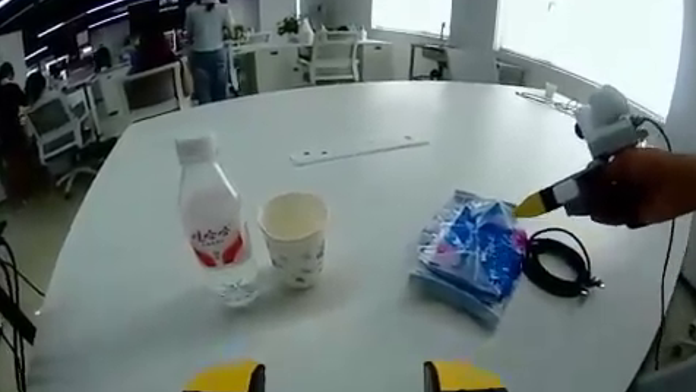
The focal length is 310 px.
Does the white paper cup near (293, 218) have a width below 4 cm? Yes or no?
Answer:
No
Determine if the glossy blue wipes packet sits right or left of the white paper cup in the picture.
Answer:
right
